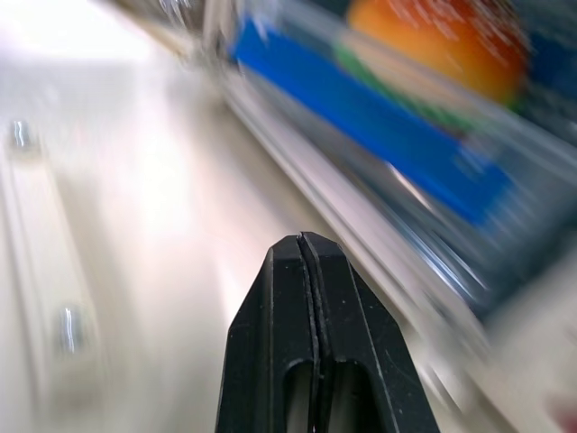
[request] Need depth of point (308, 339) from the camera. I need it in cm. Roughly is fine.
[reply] Around 6 cm
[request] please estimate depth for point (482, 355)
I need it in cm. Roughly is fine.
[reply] Around 13 cm
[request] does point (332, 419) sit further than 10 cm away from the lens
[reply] No
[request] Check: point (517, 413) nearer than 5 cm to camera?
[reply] No
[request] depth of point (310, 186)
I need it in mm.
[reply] Around 190 mm
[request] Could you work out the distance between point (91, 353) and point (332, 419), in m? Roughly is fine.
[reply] Around 0.10 m
